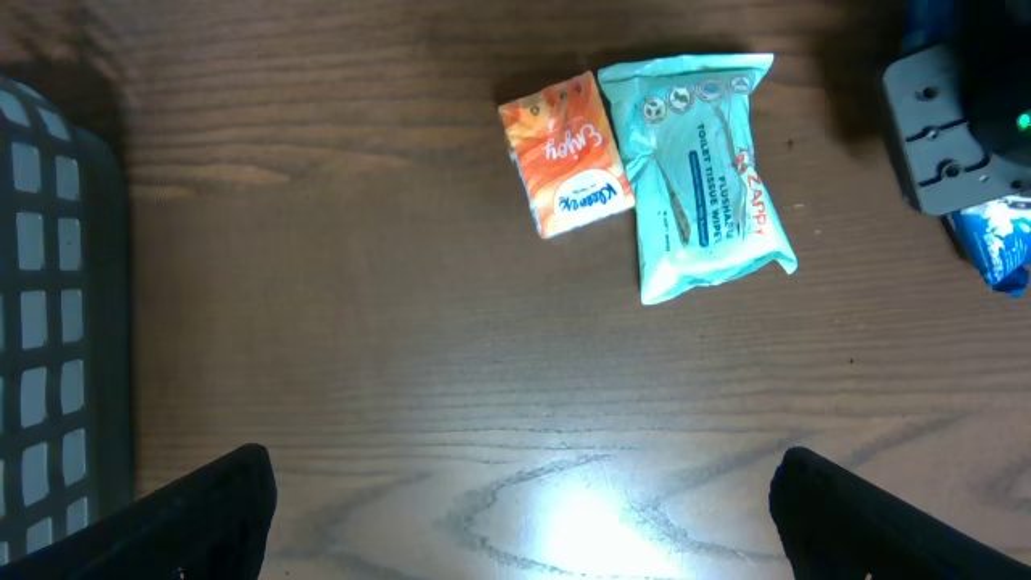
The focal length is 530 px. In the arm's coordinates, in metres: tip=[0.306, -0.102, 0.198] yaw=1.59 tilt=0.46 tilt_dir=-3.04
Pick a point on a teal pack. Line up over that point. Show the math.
Teal pack: pixel (711, 231)
Going straight down, the gripper lands at: (531, 350)
Offset right in the picture ≈ 0.089 m
Offset up in the picture ≈ 0.064 m
Picture right, in the arm's axes = (cos(yaw), sin(yaw)) = (cos(1.59), sin(1.59)) = (-0.019, 1.000)
Picture up, in the arm's axes = (-sin(yaw), cos(yaw)) = (-1.000, -0.019)
Move = offset right · picture right + offset up · picture up = 0.089 · (-0.019, 1.000) + 0.064 · (-1.000, -0.019) = (-0.066, 0.088) m
Target = tip + move = (0.306, -0.102) + (-0.066, 0.088) = (0.240, -0.014) m
Distance to move = √((-0.066)² + 0.088²) = 0.110 m
Lined up to begin with (within 0.02 m)? 0.110 ≥ 0.02, so no
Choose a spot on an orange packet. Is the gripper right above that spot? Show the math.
Orange packet: pixel (564, 150)
Going straight down, the gripper lands at: (531, 350)
Offset right in the picture ≈ 0.017 m
Offset up in the picture ≈ 0.107 m
Picture right, in the arm's axes = (cos(yaw), sin(yaw)) = (cos(1.59), sin(1.59)) = (-0.019, 1.000)
Picture up, in the arm's axes = (-sin(yaw), cos(yaw)) = (-1.000, -0.019)
Move = offset right · picture right + offset up · picture up = 0.017 · (-0.019, 1.000) + 0.107 · (-1.000, -0.019) = (-0.107, 0.015) m
Target = tip + move = (0.306, -0.102) + (-0.107, 0.015) = (0.199, -0.087) m
Distance to move = √((-0.107)² + 0.015²) = 0.108 m
Lined up (within 0.02 m)? 0.108 ≥ 0.02, so no
